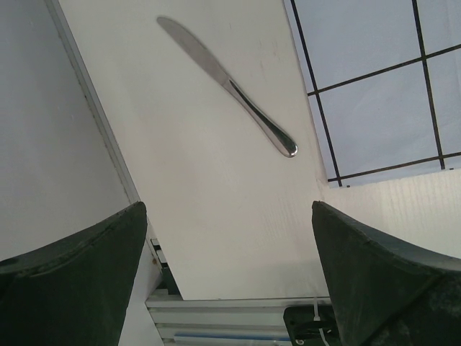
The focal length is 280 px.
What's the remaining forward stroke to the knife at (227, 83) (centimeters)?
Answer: I'd say 16.1 centimeters.
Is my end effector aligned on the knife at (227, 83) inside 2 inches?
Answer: Yep
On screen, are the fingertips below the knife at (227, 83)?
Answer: Yep.
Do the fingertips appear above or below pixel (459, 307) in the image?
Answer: The fingertips appear above pixel (459, 307) in the image.
